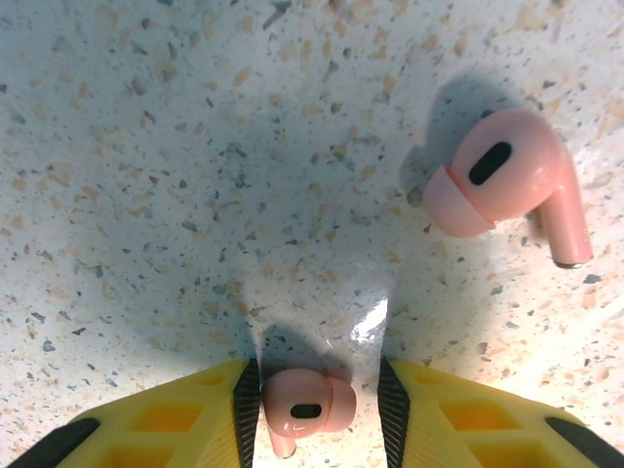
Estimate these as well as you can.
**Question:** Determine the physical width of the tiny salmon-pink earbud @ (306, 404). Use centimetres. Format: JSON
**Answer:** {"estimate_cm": 2.1}

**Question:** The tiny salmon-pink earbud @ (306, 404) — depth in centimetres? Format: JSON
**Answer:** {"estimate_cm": 8.6}

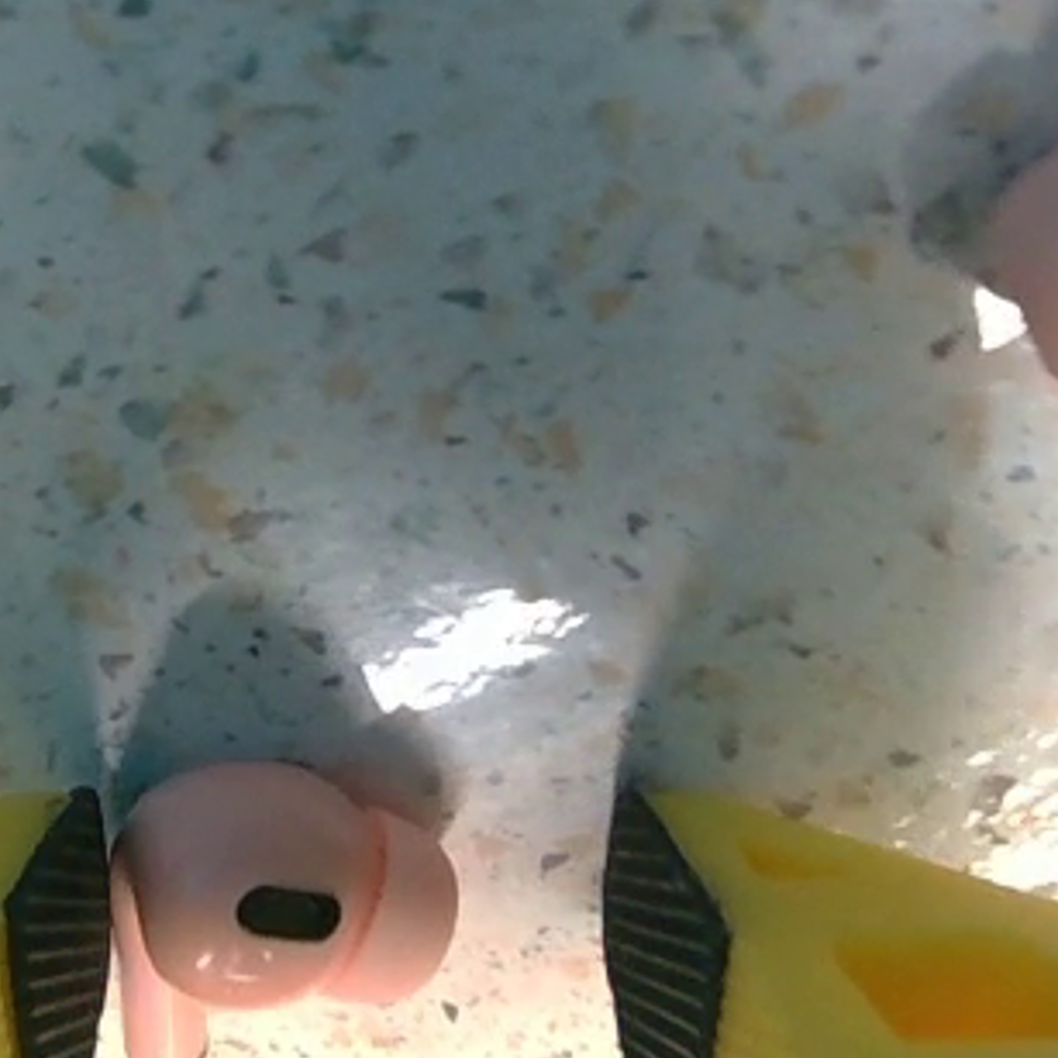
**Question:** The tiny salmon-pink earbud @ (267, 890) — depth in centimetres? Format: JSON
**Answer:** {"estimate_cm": 8.5}

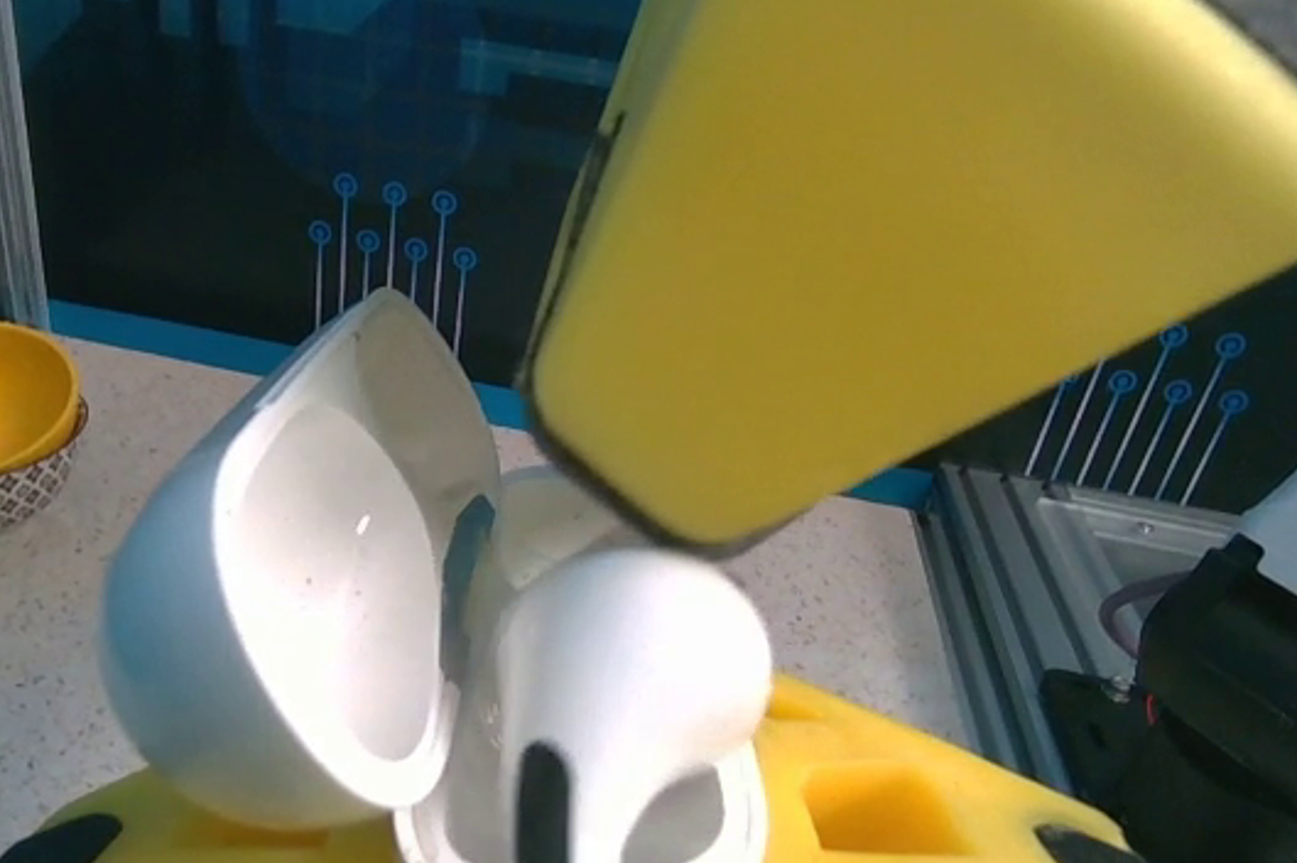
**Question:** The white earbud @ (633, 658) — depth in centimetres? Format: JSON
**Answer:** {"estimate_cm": 5.2}

